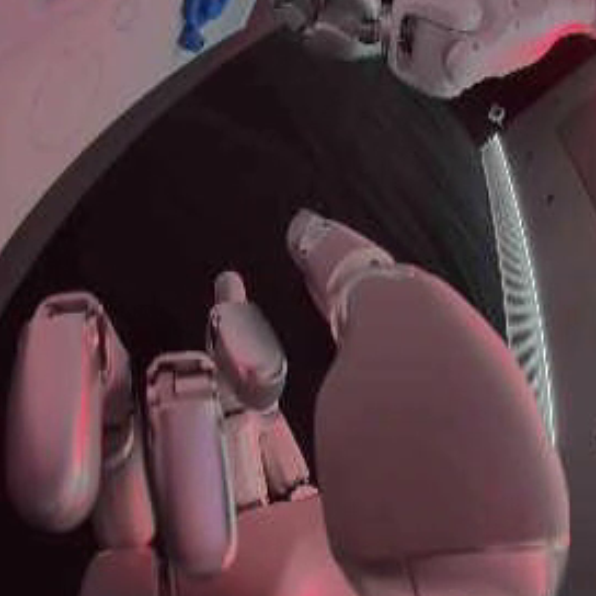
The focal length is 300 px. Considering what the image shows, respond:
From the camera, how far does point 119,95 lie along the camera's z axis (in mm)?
211

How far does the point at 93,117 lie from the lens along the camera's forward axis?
19.3 cm

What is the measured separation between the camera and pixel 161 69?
249 millimetres

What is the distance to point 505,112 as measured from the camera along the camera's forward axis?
92.12 inches

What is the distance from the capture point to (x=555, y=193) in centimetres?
154.7
